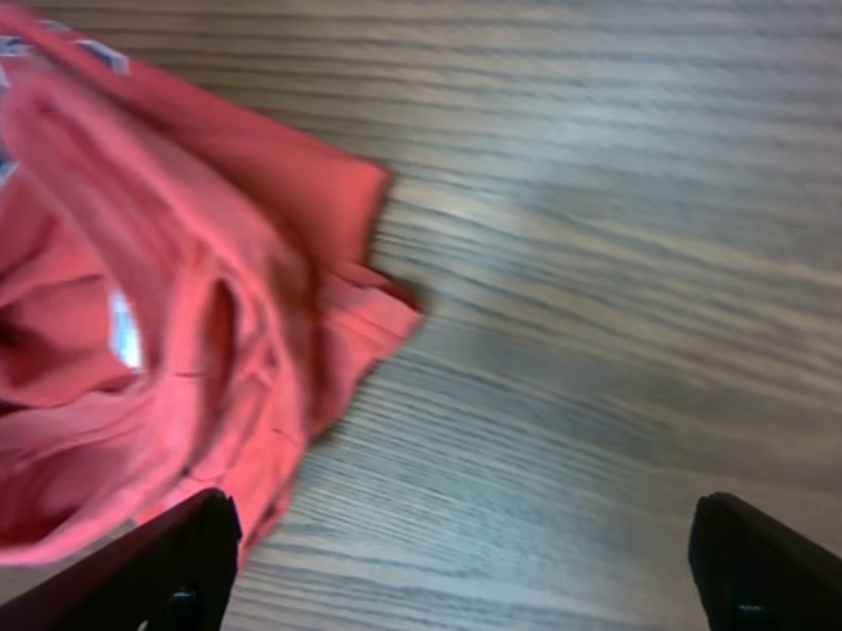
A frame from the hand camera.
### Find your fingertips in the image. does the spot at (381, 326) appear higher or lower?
higher

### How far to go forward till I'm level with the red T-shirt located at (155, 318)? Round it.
11 centimeters

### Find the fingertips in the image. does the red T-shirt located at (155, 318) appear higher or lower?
higher

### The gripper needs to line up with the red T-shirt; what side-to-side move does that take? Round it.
left 11 centimeters

